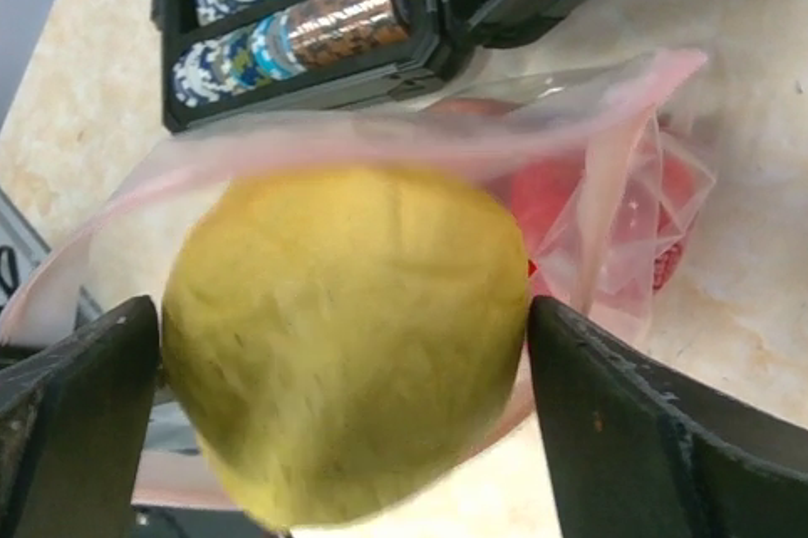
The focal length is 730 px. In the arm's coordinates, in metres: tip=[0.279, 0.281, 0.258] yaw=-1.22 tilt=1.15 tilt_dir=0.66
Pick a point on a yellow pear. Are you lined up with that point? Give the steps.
Yellow pear: at (346, 299)
Spot straight below the gripper: (344, 307)
Error right in the image ≈ 0.014 m
Error up in the image ≈ 0.000 m
Image right, in the arm's axes = (cos(yaw), sin(yaw)) = (cos(-1.22), sin(-1.22)) = (0.344, -0.939)
Image up, in the arm's axes = (-sin(yaw), cos(yaw)) = (0.939, 0.344)
Move = error right × image right + error up × image up = 0.014 × (0.344, -0.939) + 0.000 × (0.939, 0.344) = (0.005, -0.013) m
Target = tip + move = (0.279, 0.281) + (0.005, -0.013) = (0.284, 0.268) m
Distance to move = √(0.005² + (-0.013)²) = 0.014 m
Lined up (within 0.02 m)? 0.014 < 0.02, so yes
